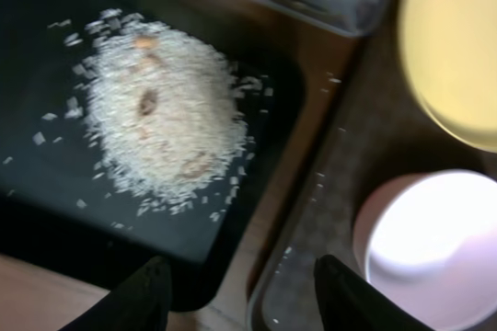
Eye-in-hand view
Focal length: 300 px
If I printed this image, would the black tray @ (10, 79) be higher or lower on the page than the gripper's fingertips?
Higher.
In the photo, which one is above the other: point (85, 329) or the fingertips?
The fingertips.
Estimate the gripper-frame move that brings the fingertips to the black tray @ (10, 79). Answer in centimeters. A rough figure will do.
16 centimeters left, then 4 centimeters up, then 14 centimeters forward.
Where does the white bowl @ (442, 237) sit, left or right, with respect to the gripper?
Right.
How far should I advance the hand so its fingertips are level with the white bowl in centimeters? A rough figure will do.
Approximately 13 centimeters.
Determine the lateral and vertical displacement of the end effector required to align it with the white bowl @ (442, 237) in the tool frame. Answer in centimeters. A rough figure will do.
17 centimeters right, then 9 centimeters down.
